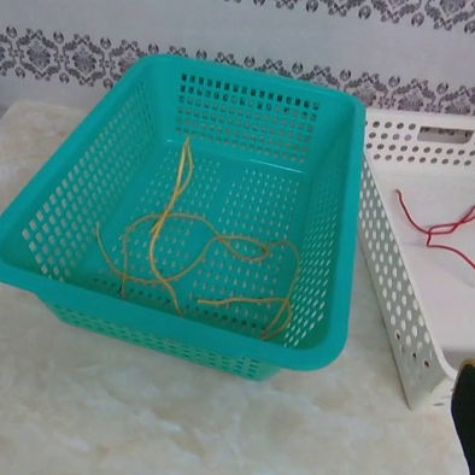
teal basket (x, y) = [65, 215]
